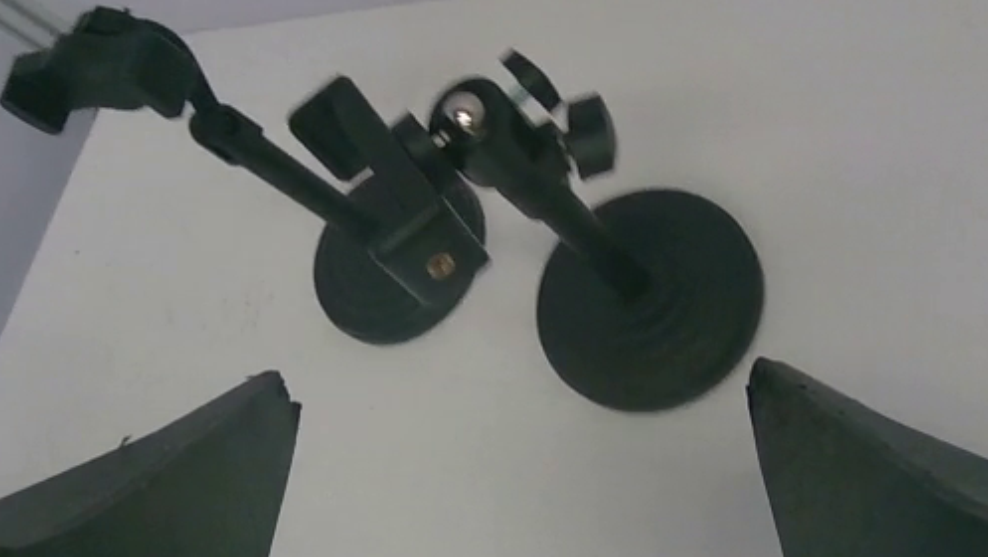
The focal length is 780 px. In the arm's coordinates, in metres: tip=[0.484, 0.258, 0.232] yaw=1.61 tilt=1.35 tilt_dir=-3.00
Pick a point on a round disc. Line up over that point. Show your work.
Round disc: pixel (649, 353)
Where the gripper would land: (748, 533)
Error right in the picture ≈ -0.031 m
Error up in the picture ≈ 0.078 m
Picture right, in the arm's axes = (cos(yaw), sin(yaw)) = (cos(1.61), sin(1.61)) = (-0.039, 0.999)
Picture up, in the arm's axes = (-sin(yaw), cos(yaw)) = (-0.999, -0.039)
Move = error right * picture right + error up * picture up = -0.031 * (-0.039, 0.999) + 0.078 * (-0.999, -0.039) = (-0.077, -0.034) m
New position = tip + move = (0.484, 0.258) + (-0.077, -0.034) = (0.407, 0.224) m
Length of the move = sqrt((-0.077)^2 + (-0.034)^2) = 0.084 m
Lined up to begin with (within 0.02 m)? 0.084 >= 0.02, so no
